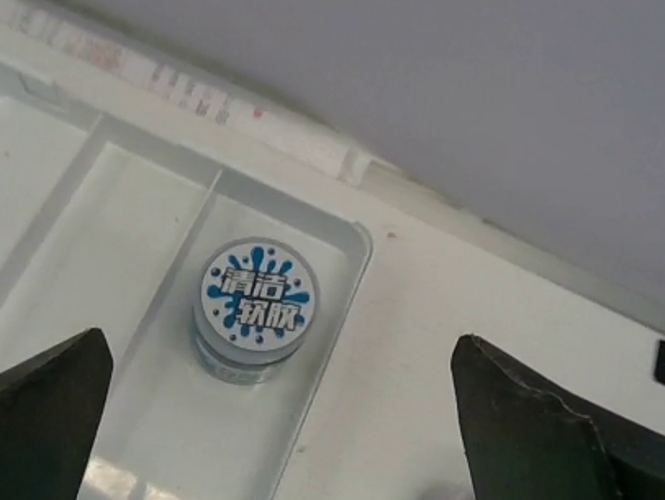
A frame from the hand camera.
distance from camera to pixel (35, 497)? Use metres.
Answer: roughly 0.108 metres
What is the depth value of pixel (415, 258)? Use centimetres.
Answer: roughly 44.3 centimetres
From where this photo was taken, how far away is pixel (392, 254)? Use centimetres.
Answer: roughly 43.9 centimetres
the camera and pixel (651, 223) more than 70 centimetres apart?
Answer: no
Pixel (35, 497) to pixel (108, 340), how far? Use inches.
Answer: roughly 10.6 inches
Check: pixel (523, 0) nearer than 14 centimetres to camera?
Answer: no
